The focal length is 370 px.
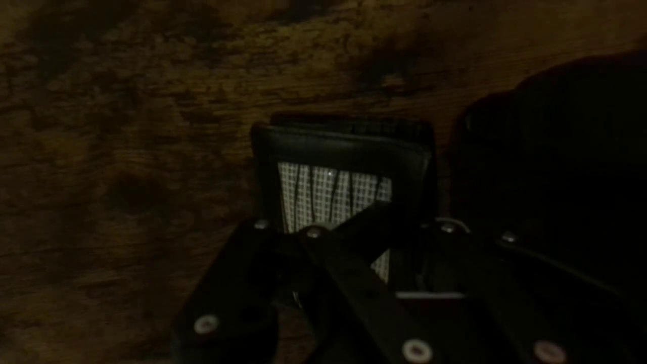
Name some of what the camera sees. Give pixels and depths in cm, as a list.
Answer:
- wallet (336,184): 16.1 cm

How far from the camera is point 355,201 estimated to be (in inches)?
6.32

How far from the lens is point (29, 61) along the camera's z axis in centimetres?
19.1

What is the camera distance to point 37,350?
252mm

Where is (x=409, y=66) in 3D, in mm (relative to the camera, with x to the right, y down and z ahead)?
(45, -61, 196)

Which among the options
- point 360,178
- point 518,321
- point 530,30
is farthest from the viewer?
point 530,30

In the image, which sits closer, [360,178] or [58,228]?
[360,178]

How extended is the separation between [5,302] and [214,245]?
0.469 ft

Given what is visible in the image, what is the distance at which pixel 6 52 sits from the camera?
0.189m

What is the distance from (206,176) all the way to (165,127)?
3.4 cm

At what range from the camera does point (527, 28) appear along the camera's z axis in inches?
7.50

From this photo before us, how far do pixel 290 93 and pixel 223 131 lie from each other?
43mm

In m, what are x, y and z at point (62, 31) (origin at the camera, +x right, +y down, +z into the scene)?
(-0.132, -0.076, 0.187)

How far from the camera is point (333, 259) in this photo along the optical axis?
10.3cm

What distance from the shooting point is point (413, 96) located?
0.201 metres

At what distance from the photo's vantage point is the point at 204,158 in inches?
8.28

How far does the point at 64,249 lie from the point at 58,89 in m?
0.098

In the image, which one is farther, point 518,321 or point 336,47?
point 336,47
